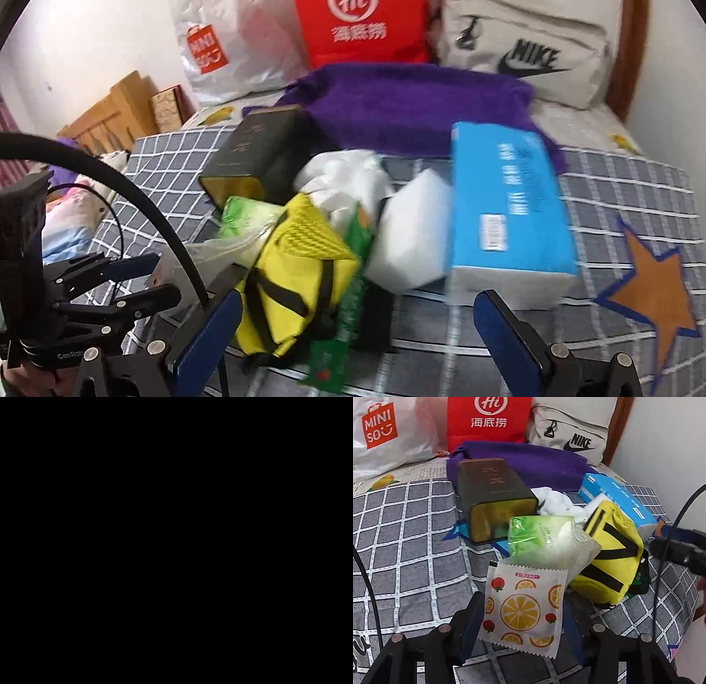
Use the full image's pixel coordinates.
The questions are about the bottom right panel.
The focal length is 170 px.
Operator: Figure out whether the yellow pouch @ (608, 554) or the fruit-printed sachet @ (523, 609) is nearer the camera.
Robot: The fruit-printed sachet
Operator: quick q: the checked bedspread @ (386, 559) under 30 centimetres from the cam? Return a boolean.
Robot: True
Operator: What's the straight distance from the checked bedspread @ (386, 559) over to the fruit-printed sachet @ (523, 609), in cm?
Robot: Around 17.2 centimetres
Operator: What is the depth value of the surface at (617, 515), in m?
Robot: Around 0.165 metres
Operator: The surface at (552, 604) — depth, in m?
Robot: Around 0.112 metres
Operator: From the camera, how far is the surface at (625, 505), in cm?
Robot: Around 24.9 centimetres
